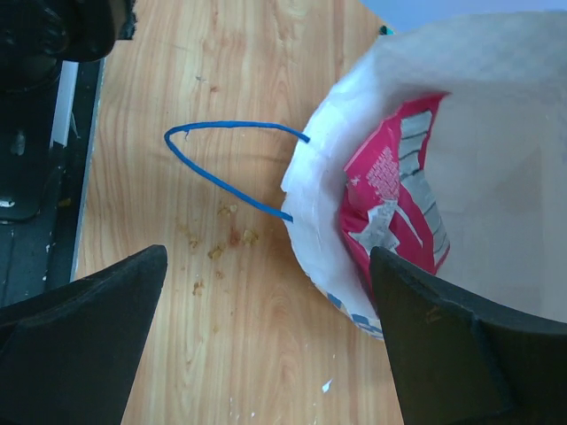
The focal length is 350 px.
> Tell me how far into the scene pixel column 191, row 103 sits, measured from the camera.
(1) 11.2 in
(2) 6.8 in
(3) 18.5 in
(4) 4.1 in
1
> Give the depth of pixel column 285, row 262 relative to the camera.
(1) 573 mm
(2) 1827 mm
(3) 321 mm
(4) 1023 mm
3
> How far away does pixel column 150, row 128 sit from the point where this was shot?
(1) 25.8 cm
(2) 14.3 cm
1
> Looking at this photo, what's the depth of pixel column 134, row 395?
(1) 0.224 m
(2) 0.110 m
1
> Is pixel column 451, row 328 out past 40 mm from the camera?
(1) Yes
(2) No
1
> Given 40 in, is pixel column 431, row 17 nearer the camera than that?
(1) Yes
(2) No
1
